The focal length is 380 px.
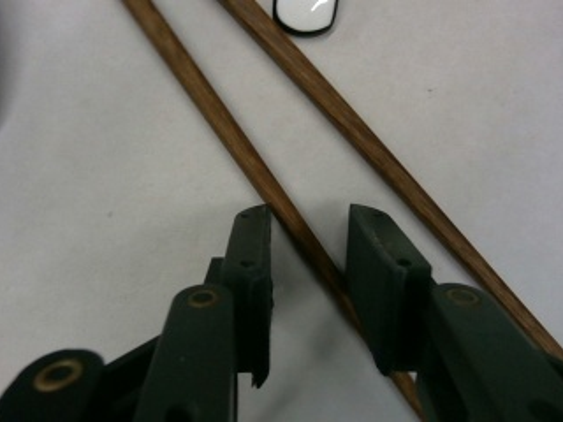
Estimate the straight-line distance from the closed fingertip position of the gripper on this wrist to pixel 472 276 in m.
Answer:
0.049

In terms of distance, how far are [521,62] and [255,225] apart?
3.69 inches

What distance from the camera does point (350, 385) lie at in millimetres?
112

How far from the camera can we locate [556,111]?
0.113 meters

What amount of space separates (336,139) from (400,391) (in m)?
0.077

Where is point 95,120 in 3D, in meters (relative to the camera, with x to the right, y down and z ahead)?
(-0.052, -0.025, 0.105)

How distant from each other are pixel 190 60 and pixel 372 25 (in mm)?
53

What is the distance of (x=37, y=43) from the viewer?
10.3 cm

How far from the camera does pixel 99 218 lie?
0.106 m

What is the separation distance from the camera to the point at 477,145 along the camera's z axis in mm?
112

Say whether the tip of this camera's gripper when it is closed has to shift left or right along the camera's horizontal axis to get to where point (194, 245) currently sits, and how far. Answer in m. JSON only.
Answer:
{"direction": "left", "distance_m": 0.034}

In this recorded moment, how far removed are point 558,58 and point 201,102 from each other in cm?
10.6

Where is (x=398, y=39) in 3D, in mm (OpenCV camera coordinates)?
(34, -49, 110)

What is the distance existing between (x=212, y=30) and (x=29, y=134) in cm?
5.9

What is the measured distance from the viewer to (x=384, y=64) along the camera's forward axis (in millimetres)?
110

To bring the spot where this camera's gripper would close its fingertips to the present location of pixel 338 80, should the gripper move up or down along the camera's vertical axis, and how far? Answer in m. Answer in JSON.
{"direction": "up", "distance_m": 0.044}

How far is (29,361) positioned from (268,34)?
11.4 centimetres

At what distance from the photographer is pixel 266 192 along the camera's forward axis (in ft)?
0.355

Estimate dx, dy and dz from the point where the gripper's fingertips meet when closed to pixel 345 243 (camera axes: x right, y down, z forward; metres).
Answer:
(0.009, 0.003, -0.002)

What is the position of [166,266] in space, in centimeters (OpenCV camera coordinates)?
(-3.3, 1.6, 10.8)

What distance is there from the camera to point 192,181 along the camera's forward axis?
0.352 feet

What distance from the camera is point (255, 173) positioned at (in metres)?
0.107
